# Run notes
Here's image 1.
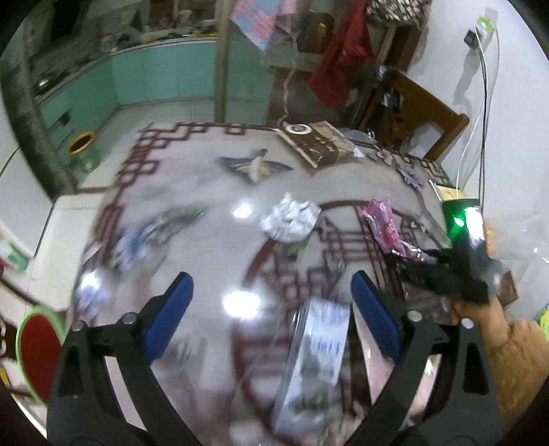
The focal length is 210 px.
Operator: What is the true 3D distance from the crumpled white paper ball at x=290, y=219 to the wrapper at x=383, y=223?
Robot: Around 5.8 inches, point to point.
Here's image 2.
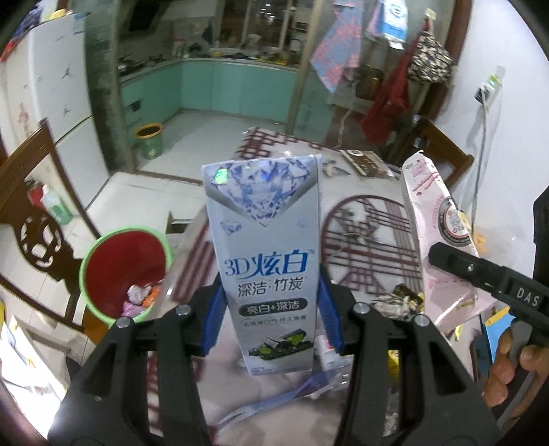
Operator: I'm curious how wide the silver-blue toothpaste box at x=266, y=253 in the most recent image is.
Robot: Best guess: 1.8 inches.
